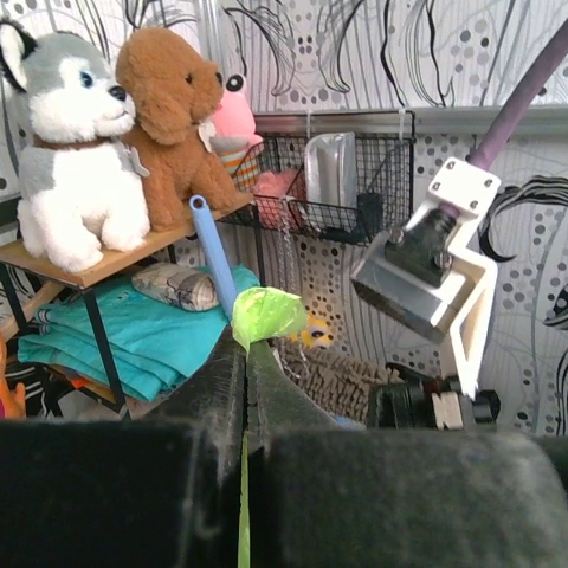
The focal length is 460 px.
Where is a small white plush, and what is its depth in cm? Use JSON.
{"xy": [81, 184], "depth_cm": 48.5}
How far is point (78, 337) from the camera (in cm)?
58.7
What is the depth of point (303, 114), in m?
0.76
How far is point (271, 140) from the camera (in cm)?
81.0
